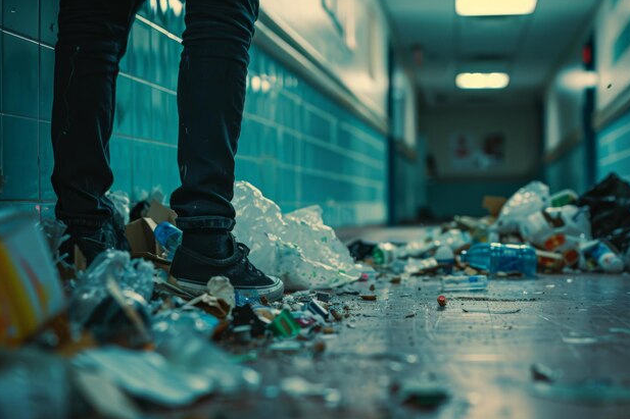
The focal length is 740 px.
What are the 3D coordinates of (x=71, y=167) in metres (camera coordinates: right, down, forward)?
(-0.52, -0.09, 1.57)

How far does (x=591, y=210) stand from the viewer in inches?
127

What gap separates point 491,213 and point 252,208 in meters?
1.83

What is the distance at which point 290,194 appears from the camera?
3828 millimetres

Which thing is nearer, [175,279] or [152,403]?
[152,403]

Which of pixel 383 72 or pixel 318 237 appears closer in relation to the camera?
pixel 318 237

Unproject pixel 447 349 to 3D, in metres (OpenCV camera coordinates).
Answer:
(0.21, 0.22, 1.17)

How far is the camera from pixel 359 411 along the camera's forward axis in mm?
817

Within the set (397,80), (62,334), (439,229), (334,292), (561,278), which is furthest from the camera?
(397,80)

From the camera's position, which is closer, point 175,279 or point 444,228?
point 175,279

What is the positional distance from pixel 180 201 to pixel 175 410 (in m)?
0.76

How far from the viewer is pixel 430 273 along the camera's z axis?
106 inches

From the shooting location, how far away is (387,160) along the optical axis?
8.63 metres

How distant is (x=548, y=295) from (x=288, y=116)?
2.10 metres

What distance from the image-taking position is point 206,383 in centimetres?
86

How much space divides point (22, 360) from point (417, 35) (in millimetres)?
8954

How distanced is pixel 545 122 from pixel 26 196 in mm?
12859

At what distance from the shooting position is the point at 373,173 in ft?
24.7

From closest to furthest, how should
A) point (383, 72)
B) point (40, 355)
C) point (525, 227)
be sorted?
point (40, 355), point (525, 227), point (383, 72)

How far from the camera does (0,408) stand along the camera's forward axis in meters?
0.68

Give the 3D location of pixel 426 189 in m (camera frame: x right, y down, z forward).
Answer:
(2.36, -0.43, 15.61)

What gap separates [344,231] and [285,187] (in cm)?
175

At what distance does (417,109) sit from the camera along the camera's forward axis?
45.3 ft
